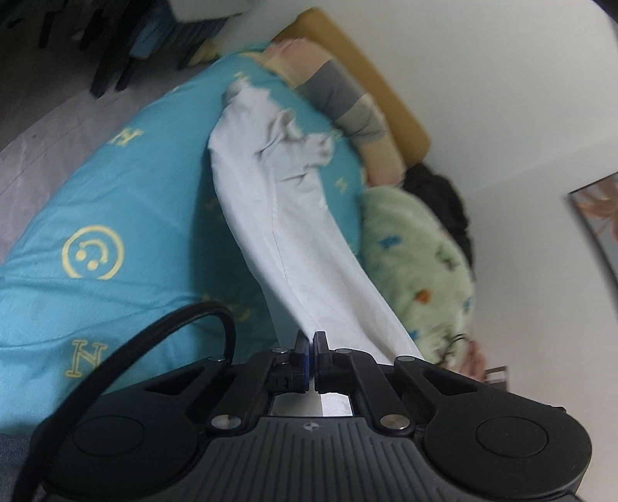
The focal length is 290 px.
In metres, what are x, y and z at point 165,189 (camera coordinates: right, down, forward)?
(-0.213, -0.118, 0.372)

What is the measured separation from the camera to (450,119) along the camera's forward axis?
1.117m

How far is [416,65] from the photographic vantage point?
96.5 cm

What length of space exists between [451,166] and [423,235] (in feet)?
2.922

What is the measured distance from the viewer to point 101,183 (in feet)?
0.992

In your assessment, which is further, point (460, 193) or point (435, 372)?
point (460, 193)

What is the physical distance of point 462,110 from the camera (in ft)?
3.489

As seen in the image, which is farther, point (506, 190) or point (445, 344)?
point (506, 190)

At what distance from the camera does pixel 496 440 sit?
4.6 centimetres

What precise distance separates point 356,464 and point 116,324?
317mm

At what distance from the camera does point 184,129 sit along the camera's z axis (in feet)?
1.408

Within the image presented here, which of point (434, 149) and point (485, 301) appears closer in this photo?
point (485, 301)

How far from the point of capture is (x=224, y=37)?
0.981 m

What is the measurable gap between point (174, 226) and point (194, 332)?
0.492 ft

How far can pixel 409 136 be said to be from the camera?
1153 millimetres

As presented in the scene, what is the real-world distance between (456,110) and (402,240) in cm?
90.3

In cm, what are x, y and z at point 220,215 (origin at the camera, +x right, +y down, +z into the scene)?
(-14.3, -8.6, 43.6)

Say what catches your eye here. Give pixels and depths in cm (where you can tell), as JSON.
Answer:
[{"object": "wall", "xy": [502, 97], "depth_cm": 93.4}, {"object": "garment", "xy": [270, 201]}, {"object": "bedspread", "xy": [116, 201], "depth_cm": 31.1}, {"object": "yellow headboard", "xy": [371, 73], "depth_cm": 98.1}]
